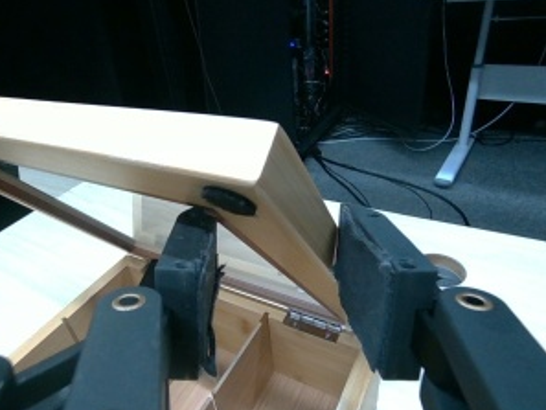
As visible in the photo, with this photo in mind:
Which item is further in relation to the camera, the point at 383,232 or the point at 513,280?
the point at 513,280

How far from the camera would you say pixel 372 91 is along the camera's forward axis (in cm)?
214.2

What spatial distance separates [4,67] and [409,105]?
1733mm

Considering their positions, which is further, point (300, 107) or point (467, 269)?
point (300, 107)

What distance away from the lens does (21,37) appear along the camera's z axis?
3.779 ft

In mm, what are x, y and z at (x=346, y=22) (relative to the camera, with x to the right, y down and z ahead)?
(369, -923, 2061)

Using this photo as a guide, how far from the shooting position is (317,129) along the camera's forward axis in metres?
2.048

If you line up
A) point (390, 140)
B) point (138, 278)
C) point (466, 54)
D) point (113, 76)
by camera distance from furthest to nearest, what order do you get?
1. point (390, 140)
2. point (466, 54)
3. point (113, 76)
4. point (138, 278)

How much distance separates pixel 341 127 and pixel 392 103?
299 mm

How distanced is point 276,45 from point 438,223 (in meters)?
1.341

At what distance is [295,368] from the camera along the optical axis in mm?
303

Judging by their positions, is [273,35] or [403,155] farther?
[403,155]

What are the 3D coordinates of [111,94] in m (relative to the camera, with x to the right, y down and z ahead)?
(-0.617, -0.420, 1.482)

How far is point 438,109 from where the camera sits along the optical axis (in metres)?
2.102

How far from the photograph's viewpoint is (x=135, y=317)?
0.062 m

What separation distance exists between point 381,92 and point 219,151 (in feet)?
7.190

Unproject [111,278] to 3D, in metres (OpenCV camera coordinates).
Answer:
(-0.134, 0.061, 0.320)

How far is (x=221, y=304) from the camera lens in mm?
300

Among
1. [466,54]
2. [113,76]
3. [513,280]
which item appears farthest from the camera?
[466,54]

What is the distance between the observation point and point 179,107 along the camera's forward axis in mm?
1627

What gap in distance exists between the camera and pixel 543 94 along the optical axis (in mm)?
1702

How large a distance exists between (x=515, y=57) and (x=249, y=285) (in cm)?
187.3

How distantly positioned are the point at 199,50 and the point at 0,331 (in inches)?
54.31
